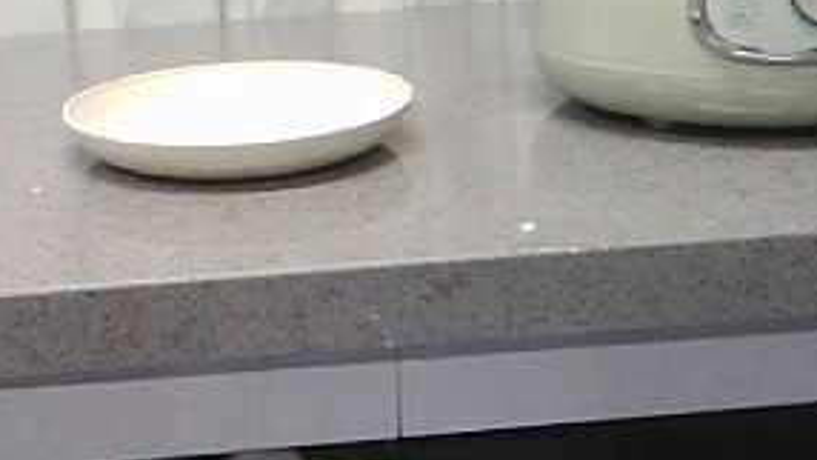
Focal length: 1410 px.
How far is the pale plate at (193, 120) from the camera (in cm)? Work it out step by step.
Actual size ≈ 18.8 cm
Edges: (67, 120), (395, 120)
Apparent size = 395 - 67 = 328 px
Distance from the camera = focal length * actual size / apparent size = 1410 * 18.8 / 328 = 80.8 cm
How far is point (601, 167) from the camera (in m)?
0.719
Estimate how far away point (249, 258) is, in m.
0.624
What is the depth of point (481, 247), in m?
0.621
